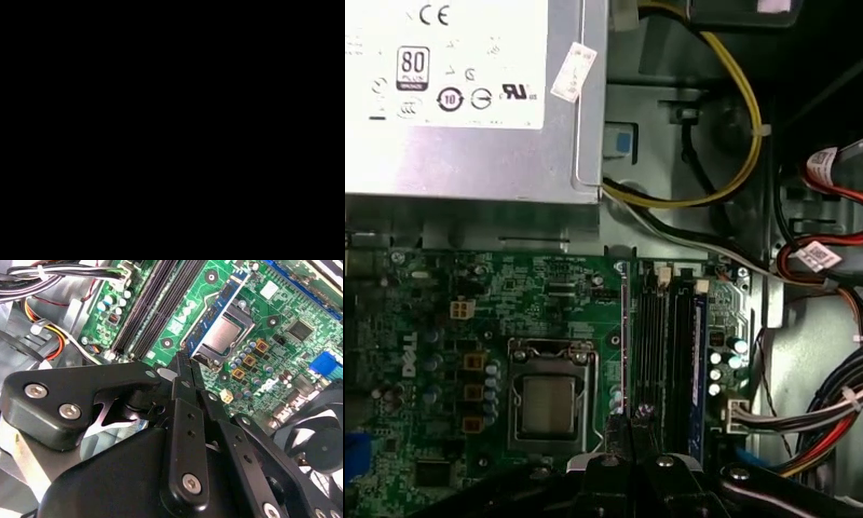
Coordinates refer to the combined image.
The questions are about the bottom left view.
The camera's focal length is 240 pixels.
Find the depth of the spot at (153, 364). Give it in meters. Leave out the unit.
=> 0.259
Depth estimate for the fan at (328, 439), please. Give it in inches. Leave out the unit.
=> 7.5
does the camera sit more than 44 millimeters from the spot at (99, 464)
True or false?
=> True
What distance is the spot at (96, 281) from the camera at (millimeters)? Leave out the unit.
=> 223
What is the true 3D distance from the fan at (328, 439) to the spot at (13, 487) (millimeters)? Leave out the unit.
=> 271
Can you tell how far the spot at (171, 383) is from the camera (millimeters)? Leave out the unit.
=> 132
